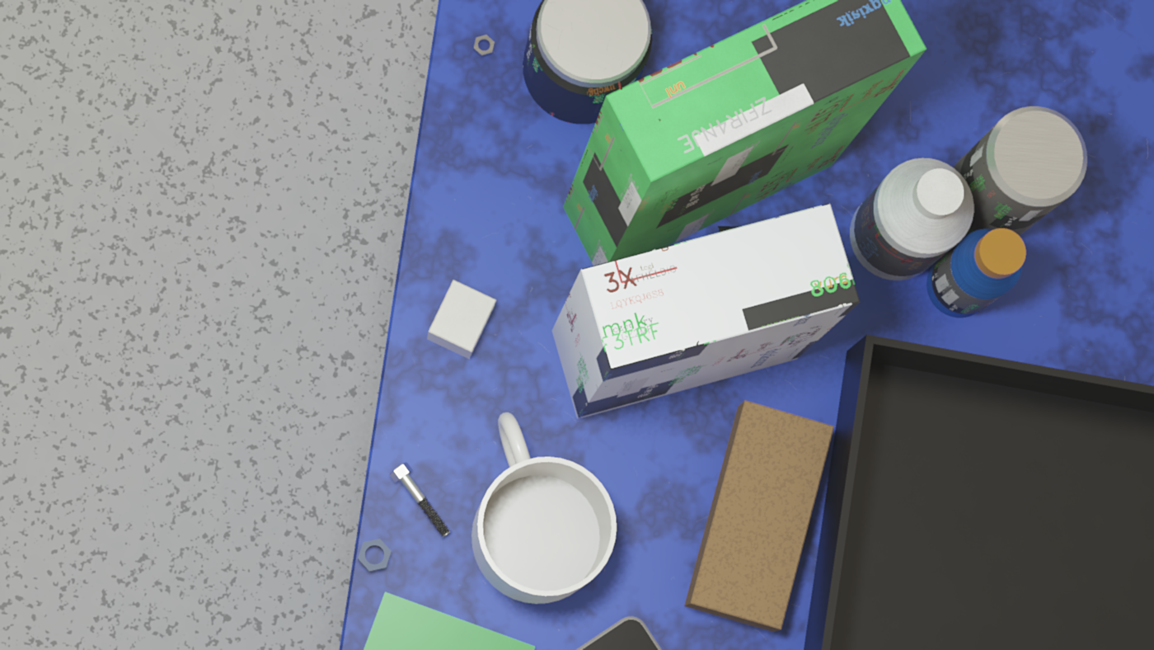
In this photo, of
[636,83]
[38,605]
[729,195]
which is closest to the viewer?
[636,83]

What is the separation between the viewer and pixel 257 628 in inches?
87.00

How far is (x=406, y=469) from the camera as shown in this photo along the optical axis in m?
1.612

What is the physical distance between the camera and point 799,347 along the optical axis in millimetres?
1599

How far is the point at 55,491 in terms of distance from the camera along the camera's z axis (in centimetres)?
221.5

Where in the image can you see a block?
[461,319]

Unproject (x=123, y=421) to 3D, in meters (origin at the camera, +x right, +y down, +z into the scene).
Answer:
(-0.411, 0.087, 2.231)

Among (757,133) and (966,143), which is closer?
(757,133)

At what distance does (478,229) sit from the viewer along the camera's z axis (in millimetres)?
1657

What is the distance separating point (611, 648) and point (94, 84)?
36.61 inches

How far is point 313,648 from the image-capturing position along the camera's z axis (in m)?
2.211

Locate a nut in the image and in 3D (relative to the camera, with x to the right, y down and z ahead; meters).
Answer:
[368,545], at (-0.136, 0.144, 1.603)

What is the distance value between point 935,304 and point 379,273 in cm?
74.0

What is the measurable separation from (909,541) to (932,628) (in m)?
0.059

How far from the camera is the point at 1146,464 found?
1.668 m

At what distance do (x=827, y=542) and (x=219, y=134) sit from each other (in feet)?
2.939

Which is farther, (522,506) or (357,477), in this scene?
(357,477)

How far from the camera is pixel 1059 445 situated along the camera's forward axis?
65.53 inches

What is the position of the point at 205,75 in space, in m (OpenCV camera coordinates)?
(-0.346, -0.232, 2.294)
